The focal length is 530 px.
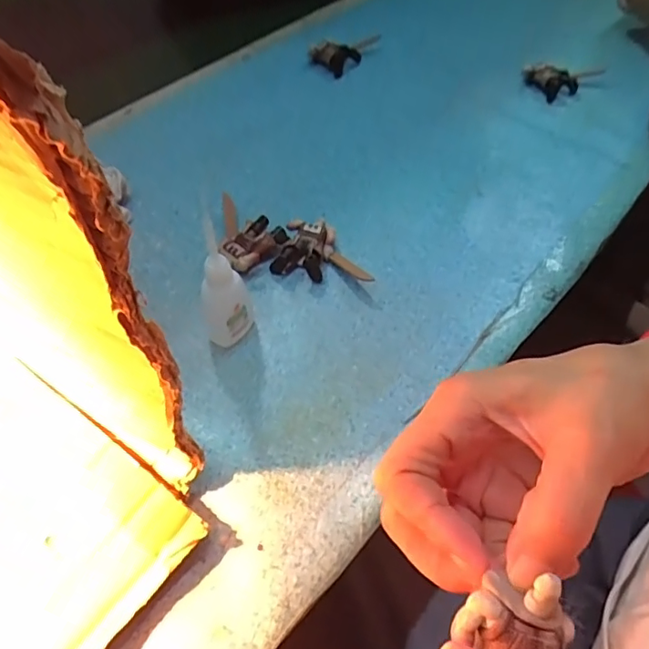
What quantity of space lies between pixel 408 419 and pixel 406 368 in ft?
0.119

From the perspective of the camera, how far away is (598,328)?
24.58 inches

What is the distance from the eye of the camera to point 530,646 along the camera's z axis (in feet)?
0.477

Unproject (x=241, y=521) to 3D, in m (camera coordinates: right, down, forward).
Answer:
(-0.044, 0.103, 0.279)

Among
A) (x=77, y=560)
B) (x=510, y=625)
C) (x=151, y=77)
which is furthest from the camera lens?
(x=151, y=77)

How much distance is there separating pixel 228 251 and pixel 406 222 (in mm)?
141

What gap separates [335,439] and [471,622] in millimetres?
165

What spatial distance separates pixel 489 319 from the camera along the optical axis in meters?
0.360

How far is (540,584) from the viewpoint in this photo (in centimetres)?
14.8

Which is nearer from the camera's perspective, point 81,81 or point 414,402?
point 414,402

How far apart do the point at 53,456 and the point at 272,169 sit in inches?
11.25

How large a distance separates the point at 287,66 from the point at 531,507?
1.696 feet

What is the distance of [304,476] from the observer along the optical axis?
0.296 metres

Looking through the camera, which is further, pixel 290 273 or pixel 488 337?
pixel 290 273

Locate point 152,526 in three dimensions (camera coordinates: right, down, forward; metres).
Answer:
(-0.086, 0.101, 0.268)

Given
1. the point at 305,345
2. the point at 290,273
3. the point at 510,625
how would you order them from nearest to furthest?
the point at 510,625, the point at 305,345, the point at 290,273

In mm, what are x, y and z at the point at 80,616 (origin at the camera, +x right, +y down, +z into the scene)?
(-112, 134, 245)

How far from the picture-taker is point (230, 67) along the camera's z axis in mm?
554

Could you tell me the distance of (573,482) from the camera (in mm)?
155

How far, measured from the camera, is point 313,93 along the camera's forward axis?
1.774 feet

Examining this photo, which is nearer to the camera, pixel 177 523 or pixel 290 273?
pixel 177 523

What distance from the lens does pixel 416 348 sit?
349mm

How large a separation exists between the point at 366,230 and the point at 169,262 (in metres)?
0.152
